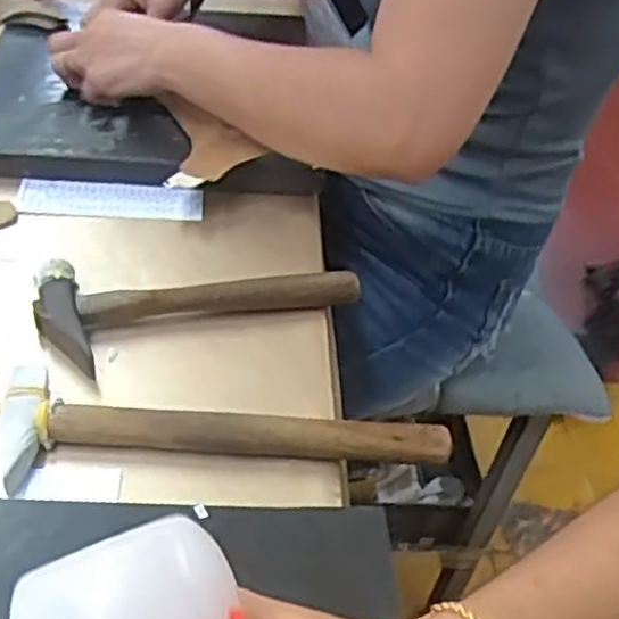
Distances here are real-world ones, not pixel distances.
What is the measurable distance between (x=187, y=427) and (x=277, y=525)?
83 millimetres

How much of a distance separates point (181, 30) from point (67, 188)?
14.8cm

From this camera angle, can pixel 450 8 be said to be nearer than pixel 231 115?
Yes

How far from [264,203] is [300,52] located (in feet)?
0.406

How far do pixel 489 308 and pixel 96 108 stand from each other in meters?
0.398

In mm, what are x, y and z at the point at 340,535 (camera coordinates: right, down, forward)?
(16, 113, 399)

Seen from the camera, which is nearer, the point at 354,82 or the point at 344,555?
the point at 344,555

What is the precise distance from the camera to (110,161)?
62.8 centimetres

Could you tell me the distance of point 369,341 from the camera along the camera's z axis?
2.408 feet

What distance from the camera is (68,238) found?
585mm

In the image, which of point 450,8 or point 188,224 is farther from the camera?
point 188,224

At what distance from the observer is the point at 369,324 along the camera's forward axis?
732mm

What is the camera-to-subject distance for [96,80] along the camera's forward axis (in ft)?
2.152

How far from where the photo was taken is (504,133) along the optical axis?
2.225 ft

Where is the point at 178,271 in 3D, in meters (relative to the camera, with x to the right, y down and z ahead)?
(-0.092, -0.026, 0.562)

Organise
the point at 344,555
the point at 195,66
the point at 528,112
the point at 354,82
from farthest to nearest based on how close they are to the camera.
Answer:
the point at 528,112
the point at 195,66
the point at 354,82
the point at 344,555

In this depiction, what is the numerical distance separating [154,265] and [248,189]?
118 millimetres

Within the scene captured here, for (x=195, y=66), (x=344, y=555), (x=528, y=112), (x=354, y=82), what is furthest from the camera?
(x=528, y=112)

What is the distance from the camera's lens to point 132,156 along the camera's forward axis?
0.630 meters

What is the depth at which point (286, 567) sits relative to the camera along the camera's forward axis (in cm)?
38.3

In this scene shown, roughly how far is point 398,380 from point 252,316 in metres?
0.260

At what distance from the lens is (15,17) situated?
79.0 centimetres

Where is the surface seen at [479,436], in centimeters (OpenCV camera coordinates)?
(25.2, 19.1, 123.0)
